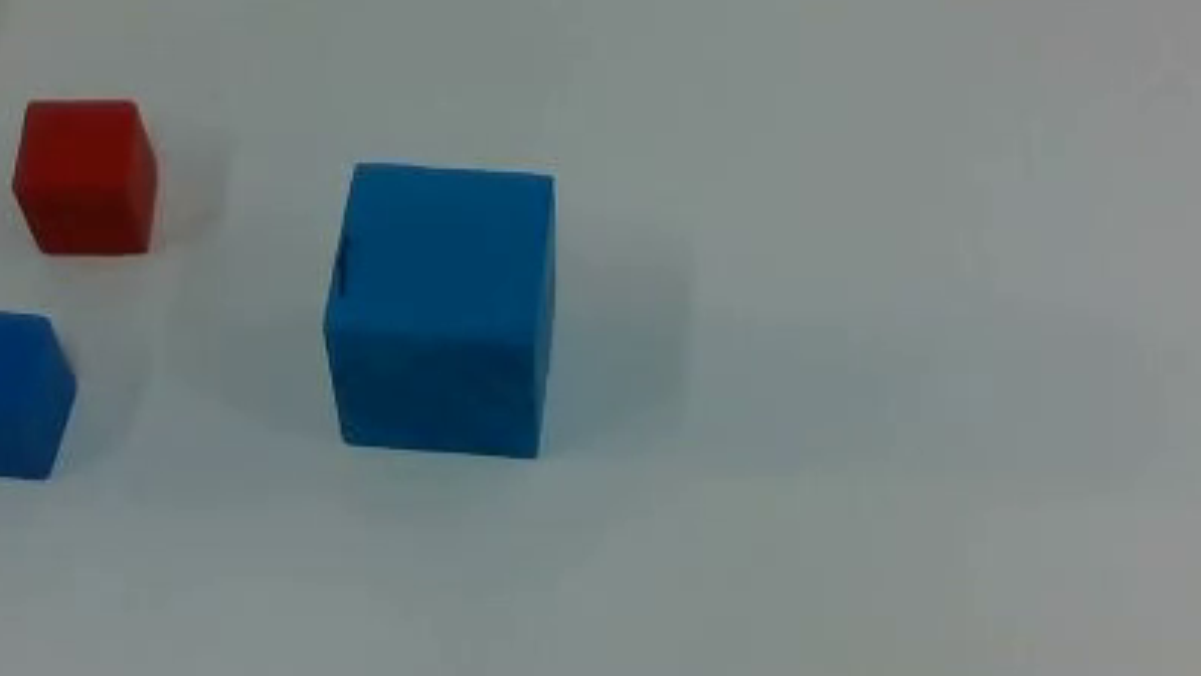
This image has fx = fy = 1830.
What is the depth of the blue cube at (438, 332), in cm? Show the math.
Physical size ~ 6.7 cm
Endpoints: (430, 447), (450, 170)
Size in the image = sqrt((450 - 430)**2 + (447 - 170)**2) = 278 px
Distance = focal length * physical size / size in the image = 1830 * 6.7 / 278 = 44.1 cm
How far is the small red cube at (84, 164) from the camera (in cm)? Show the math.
Physical size ~ 4.0 cm
Endpoints: (84, 101), (84, 255)
Size in the image = 255 - 101 = 154 px
Distance = focal length * physical size / size in the image = 1830 * 4.0 / 154 = 47.5 cm
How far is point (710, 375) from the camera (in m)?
0.47
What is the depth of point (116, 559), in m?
0.43
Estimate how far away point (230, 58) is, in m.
0.54
